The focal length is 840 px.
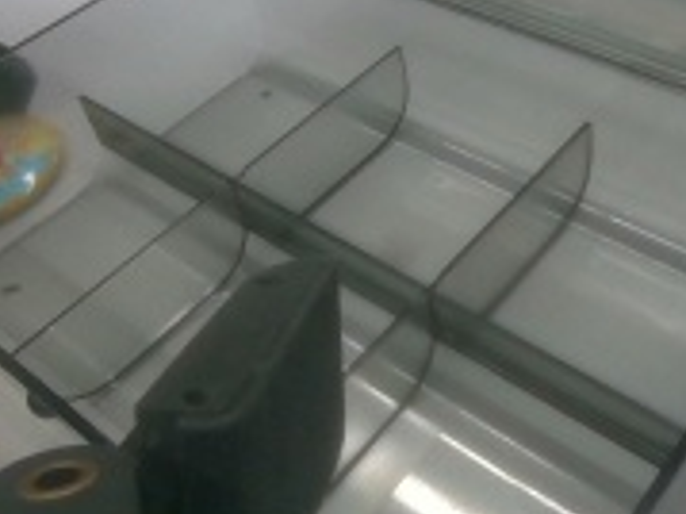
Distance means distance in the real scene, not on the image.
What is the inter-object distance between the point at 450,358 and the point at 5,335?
0.357ft

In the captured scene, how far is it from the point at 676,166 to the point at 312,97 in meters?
0.12

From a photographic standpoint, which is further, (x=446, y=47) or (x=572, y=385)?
(x=446, y=47)

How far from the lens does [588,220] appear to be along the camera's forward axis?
19.8 centimetres

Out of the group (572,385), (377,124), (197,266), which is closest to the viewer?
(572,385)

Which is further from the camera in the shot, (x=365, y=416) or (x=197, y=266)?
(x=197, y=266)

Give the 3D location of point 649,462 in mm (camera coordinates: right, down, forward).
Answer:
(59, 40, 154)

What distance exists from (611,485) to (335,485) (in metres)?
0.05

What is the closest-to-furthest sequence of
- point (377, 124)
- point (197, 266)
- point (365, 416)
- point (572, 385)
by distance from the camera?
point (572, 385) → point (365, 416) → point (197, 266) → point (377, 124)

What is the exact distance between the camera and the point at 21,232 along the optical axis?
239 millimetres

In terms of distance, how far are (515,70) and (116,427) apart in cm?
12.0

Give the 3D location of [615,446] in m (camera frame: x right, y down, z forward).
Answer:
(0.054, 0.038, 0.157)

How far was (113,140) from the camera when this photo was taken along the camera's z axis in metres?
0.23

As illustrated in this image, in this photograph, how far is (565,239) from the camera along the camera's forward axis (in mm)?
196

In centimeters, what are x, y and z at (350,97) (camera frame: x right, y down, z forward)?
(0.3, -4.0, 21.4)

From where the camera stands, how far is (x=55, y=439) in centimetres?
19.5

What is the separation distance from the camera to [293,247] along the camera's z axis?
196 mm

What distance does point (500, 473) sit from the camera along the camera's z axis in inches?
6.37

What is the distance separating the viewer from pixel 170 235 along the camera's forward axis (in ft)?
0.63

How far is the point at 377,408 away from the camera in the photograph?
178 millimetres

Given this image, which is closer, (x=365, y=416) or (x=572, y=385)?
(x=572, y=385)

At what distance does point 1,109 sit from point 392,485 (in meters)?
0.13

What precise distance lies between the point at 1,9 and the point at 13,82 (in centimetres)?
12.4
